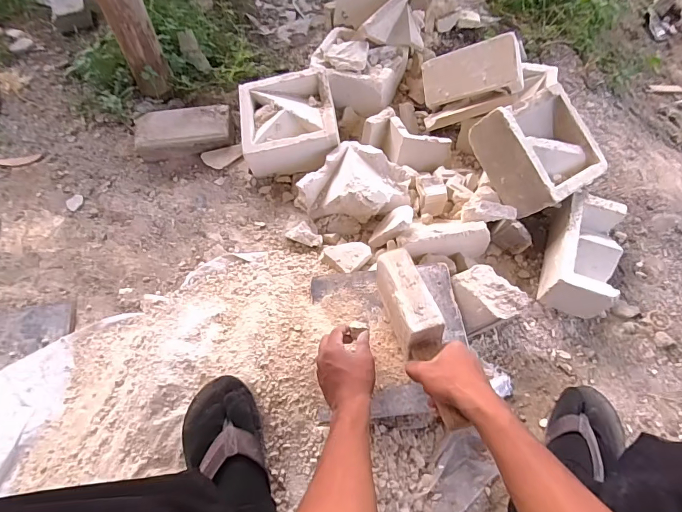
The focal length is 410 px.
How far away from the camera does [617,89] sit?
3.441ft

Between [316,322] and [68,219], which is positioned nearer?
[316,322]

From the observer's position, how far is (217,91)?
1.044 meters

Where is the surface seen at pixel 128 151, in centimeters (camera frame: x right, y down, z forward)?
(-51.1, -25.1, 98.5)

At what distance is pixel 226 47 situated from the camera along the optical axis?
3.564 ft

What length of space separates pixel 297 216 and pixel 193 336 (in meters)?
0.323

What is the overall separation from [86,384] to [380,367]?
1.617ft

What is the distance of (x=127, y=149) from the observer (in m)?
0.986

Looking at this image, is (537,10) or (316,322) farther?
(537,10)

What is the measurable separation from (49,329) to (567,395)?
35.63 inches

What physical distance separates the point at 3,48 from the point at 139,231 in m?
0.870

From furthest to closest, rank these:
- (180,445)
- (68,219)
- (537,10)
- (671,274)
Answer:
(537,10) > (68,219) > (671,274) > (180,445)

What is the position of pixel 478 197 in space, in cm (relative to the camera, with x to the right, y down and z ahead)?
(27.1, -11.4, 79.6)

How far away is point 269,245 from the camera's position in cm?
81.6

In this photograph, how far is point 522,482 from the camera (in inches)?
14.51

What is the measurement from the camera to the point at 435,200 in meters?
0.819

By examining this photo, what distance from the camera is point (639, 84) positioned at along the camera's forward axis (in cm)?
129.2

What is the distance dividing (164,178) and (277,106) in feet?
1.005

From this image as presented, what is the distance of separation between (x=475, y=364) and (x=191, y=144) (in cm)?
76.7

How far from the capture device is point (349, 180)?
81.3cm

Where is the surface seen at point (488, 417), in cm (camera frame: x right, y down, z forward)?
(15.3, 16.8, 42.1)

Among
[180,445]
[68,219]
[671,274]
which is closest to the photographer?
[180,445]

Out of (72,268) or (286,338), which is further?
(72,268)
